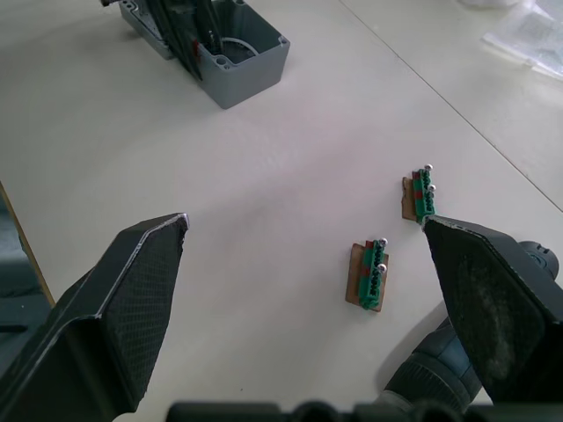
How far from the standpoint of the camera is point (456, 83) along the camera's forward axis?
370 millimetres

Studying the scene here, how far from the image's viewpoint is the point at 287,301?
22.7 centimetres

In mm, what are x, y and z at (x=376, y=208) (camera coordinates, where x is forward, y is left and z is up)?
(275, -76, 0)

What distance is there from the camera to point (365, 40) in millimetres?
382

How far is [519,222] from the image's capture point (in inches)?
11.45

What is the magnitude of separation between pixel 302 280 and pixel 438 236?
15.0 cm

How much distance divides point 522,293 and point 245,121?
0.261m

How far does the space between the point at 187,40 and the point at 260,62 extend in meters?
0.061

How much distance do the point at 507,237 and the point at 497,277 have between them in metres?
0.011

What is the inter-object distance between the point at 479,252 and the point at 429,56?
381 mm

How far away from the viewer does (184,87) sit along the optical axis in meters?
0.303

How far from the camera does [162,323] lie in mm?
83

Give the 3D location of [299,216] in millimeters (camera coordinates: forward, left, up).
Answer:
(260, -13, -6)

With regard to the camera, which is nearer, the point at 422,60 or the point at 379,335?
the point at 379,335

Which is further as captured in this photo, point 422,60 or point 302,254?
point 422,60

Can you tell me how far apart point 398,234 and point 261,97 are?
16.9 centimetres

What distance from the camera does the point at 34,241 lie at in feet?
0.728

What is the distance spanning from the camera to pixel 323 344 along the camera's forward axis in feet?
0.715

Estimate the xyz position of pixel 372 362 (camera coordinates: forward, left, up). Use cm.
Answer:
(21.7, -5.7, -9.7)

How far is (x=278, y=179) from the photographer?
273 mm

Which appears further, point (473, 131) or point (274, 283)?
point (473, 131)
